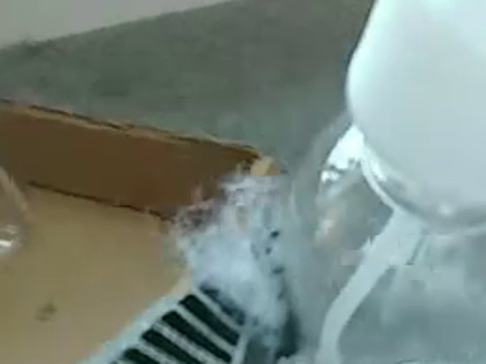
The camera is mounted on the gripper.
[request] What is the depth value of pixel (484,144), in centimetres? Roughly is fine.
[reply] 8
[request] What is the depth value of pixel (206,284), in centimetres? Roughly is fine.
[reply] 11
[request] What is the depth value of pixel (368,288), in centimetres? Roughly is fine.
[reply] 10
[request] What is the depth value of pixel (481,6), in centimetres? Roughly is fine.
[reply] 7
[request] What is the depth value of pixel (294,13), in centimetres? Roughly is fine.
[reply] 46
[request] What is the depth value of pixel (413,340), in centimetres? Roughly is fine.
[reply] 11
